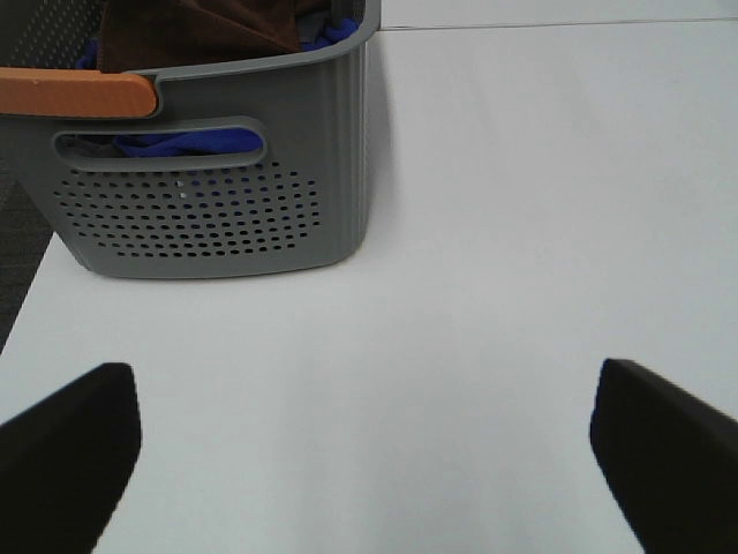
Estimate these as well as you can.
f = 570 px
Input: To centre the dark-brown towel at column 202, row 24 in the photo, should the dark-brown towel at column 202, row 24 be slid left or right, as seen from the camera?
Output: Right
Input: Which answer, right or left, is the true side of the gripper where the orange handle at column 74, row 94 sits in the camera view?
Output: Left
Input: For a person standing where the camera is and facing the same way, which hand, left or right, is farther from the orange handle at column 74, row 94?
Output: Right
